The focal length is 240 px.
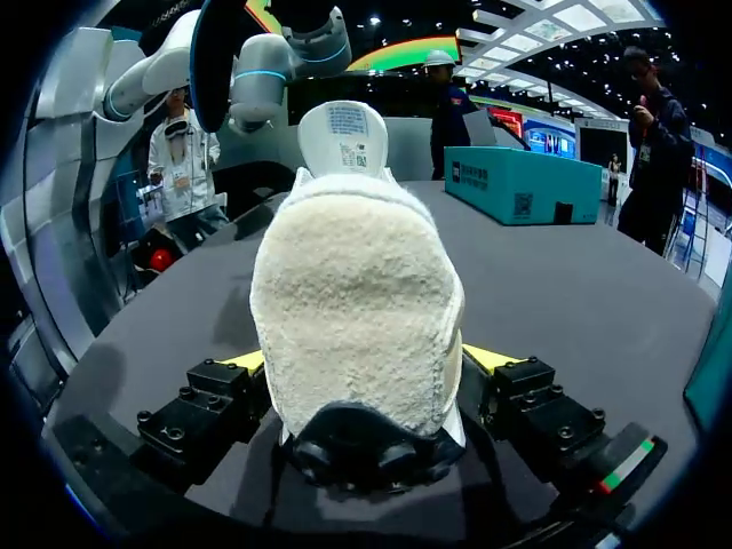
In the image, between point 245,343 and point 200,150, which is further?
point 200,150

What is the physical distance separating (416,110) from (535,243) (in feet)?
8.21

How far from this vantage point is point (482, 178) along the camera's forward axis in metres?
0.45

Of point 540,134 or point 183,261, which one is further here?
point 540,134

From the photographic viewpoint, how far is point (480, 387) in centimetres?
8.0

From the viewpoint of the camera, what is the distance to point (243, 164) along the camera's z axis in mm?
2313

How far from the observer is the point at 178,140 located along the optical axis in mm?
985

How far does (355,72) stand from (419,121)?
34.78 inches

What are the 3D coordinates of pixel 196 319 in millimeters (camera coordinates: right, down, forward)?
(-181, 58, 203)

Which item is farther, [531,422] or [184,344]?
[184,344]

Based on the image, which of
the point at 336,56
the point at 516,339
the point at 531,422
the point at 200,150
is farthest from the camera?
the point at 200,150

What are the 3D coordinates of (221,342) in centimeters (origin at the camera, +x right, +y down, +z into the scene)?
(-12.7, 6.8, 17.4)

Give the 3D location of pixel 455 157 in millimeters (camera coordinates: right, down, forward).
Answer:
(231, -284, 569)

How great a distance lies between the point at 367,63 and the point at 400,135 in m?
3.52

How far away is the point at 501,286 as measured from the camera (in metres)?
0.22

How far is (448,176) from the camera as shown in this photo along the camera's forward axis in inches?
25.21

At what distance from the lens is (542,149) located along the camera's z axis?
4.88m

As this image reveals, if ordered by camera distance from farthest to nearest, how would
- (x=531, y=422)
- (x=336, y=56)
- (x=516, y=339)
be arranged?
(x=336, y=56) > (x=516, y=339) > (x=531, y=422)

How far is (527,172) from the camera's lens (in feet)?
1.10

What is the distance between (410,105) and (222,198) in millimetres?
2145

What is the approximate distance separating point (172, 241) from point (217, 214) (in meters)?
0.53

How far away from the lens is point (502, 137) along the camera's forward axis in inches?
88.61

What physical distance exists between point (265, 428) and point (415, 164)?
2.65 meters
